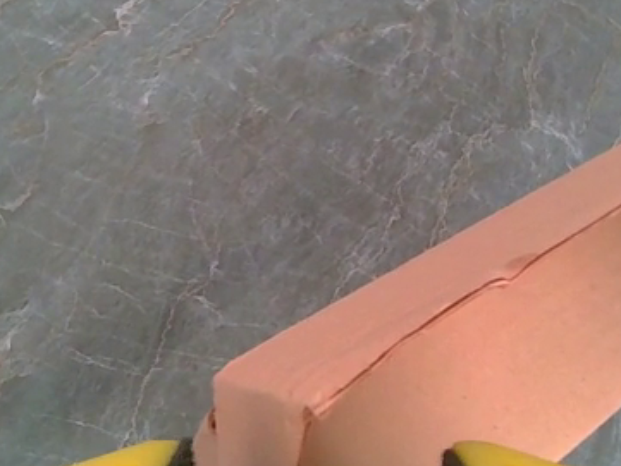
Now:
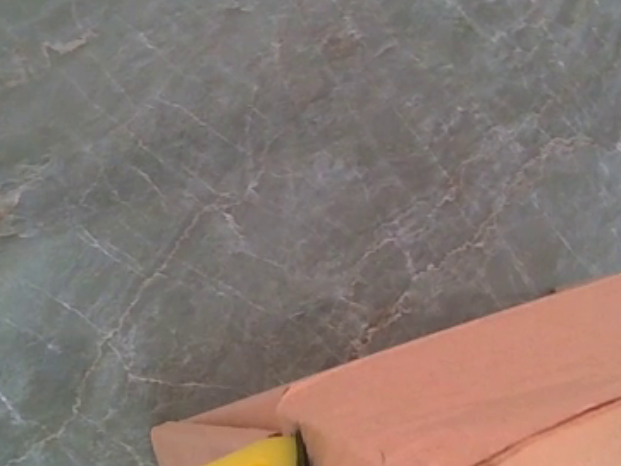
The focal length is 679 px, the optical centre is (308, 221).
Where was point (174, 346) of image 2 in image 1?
[188, 428]
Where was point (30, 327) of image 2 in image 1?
[52, 453]
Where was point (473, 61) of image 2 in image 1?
[375, 96]
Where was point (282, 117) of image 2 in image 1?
[222, 199]
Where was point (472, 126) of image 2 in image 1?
[393, 150]
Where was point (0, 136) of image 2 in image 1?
out of view
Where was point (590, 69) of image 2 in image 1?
[482, 68]
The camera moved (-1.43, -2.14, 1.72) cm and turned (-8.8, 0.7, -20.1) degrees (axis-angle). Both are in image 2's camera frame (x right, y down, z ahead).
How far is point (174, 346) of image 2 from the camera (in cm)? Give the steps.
Match in image 1: (188, 428)
Lens distortion: small
Corrected for the turn = (188, 428) rotated by (8.8, -0.7, 20.1) degrees = (139, 268)
Shift in y = 268 - 346 = -78 px
Pixels from centre = 268 - 221 = 47 px
Depth = (focal length × move down - pixels from centre × move ahead) / shift = (679 × (-2.14) - 47 × 1.72) / (-78) = (-1453.06 - 80.84) / (-78) = -1533.9 / (-78) = 19.7 cm
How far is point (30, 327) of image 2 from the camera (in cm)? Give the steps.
Match in image 1: (52, 453)
Lens distortion: small
Corrected for the turn = (52, 453) rotated by (8.8, -0.7, 20.1) degrees = (5, 245)
Shift in y = 245 - 327 = -82 px
Pixels from centre = 245 - 221 = 24 px
Depth = (focal length × move down - pixels from centre × move ahead) / shift = (679 × (-2.14) - 24 × 1.72) / (-82) = (-1453.06 - 41.28) / (-82) = -1494.34 / (-82) = 18.2 cm
